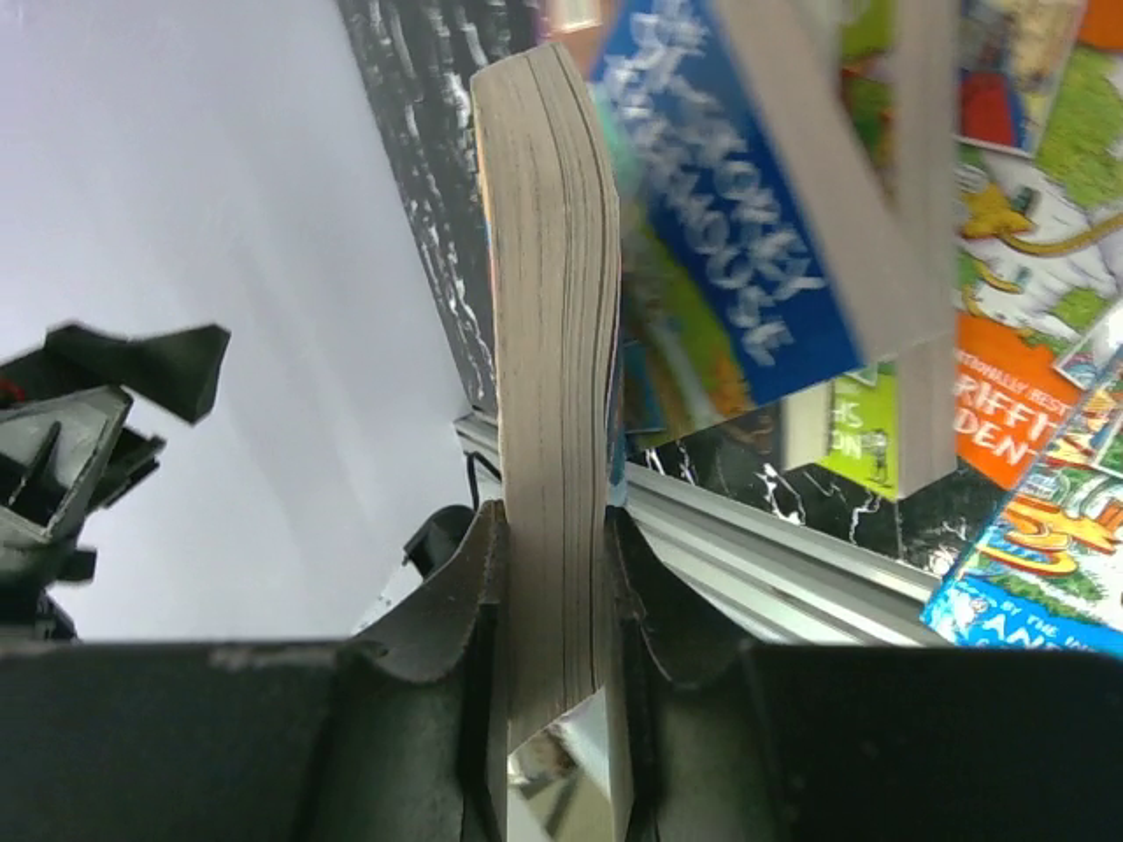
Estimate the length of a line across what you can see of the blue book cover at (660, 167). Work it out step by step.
Physical span ≈ 12.6 cm
Endpoints: (610, 35), (752, 407)
Apparent span = sqrt((752 - 610)^2 + (407 - 35)^2) = 398 px
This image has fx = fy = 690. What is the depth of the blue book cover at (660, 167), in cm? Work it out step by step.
Distance from the camera = focal length * physical span / apparent span = 690 * 12.6 / 398 = 21.8 cm
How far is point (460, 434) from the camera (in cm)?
91.3
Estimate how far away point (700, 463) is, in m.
0.442
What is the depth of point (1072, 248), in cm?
18.9
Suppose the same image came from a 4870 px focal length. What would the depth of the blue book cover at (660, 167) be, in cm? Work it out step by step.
Distance from the camera = focal length * physical span / apparent span = 4870 * 12.6 / 398 = 154.2 cm
